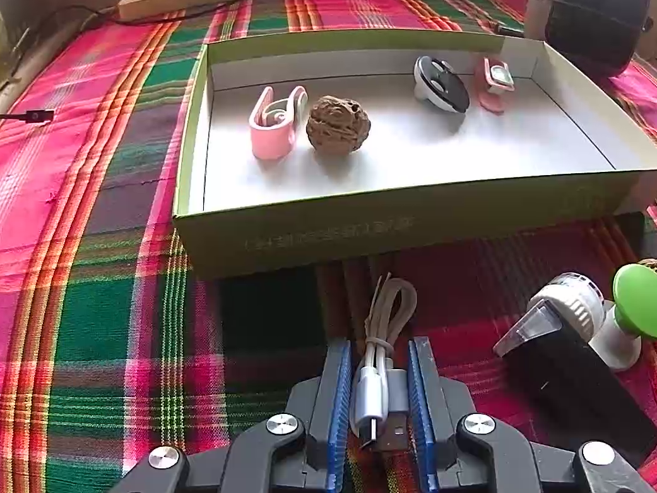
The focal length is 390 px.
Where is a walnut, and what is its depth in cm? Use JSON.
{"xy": [337, 122], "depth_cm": 17.3}
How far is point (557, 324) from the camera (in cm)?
11.5
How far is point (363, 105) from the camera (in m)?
0.219
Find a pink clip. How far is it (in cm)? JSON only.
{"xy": [495, 82], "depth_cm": 22.0}
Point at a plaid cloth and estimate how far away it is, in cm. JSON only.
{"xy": [67, 344], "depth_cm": 11.6}
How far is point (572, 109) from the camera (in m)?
0.241
